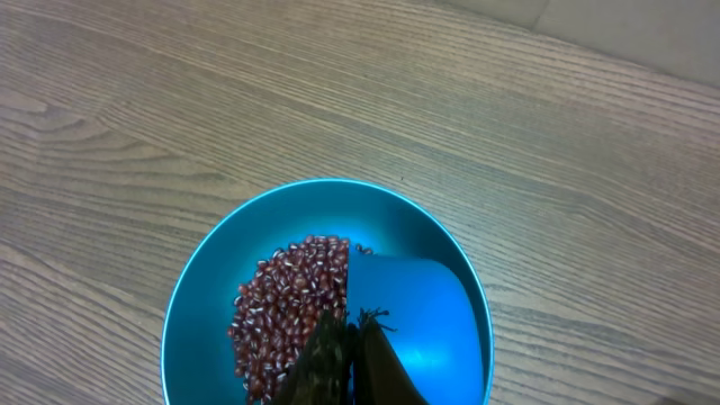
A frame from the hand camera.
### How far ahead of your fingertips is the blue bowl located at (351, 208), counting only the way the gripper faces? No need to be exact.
5 inches.

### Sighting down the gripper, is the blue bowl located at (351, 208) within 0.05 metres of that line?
Yes.

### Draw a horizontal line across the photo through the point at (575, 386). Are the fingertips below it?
No.

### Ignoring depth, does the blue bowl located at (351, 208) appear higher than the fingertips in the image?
Yes.

